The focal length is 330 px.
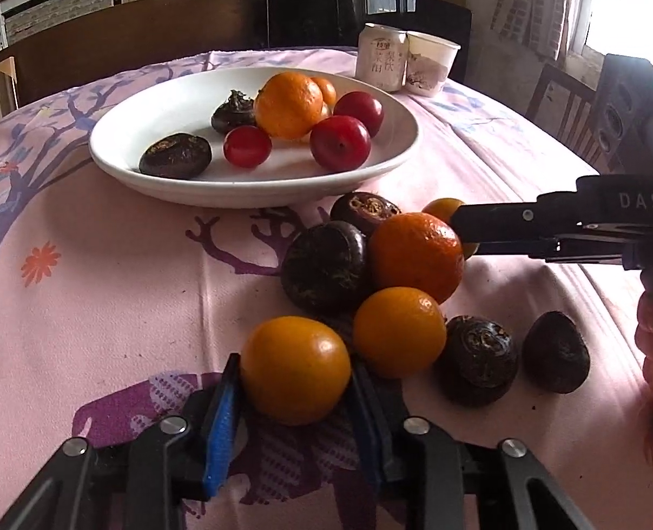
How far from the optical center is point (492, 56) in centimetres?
119.3

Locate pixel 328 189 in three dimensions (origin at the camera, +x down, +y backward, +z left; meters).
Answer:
(-0.038, -0.166, -0.001)

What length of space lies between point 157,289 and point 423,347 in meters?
0.123

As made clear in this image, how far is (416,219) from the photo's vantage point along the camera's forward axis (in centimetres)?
14.0

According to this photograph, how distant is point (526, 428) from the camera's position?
0.119 meters

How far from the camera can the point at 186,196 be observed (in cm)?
15.2

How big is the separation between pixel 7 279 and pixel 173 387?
5.50 inches

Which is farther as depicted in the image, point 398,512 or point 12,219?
point 12,219

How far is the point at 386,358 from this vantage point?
11.4cm

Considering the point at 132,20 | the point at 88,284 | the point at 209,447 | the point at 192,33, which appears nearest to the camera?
the point at 209,447

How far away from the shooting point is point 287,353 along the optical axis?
98 millimetres

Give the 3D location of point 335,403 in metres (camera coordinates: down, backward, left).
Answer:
(0.045, -0.102, -0.003)

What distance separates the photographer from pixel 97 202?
18.4cm

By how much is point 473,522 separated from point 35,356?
20.4cm

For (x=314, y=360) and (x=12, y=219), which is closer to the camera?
(x=314, y=360)

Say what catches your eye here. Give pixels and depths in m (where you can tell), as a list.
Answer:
- paper cup (431, 61): 0.361 m
- large orange (416, 255): 0.133 m
- drink can (381, 64): 0.365 m
- white bowl (135, 172)

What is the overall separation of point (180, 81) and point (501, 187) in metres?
0.324

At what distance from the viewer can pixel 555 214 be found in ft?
0.398
